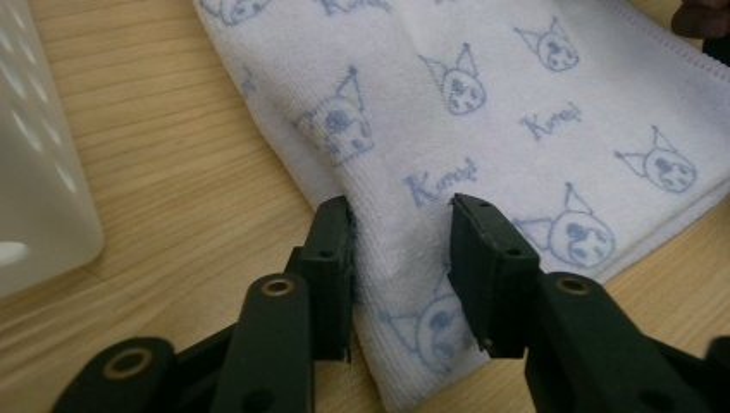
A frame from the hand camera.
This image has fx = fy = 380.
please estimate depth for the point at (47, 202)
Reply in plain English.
The camera sees the point at (47, 202) at a depth of 7 centimeters.

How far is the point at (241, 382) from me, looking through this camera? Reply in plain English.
The depth at the point at (241, 382) is 5 centimeters.

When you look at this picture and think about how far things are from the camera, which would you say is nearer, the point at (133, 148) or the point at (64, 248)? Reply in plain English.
Looking at the point at (133, 148) and the point at (64, 248), the camera sits closer to the point at (64, 248).

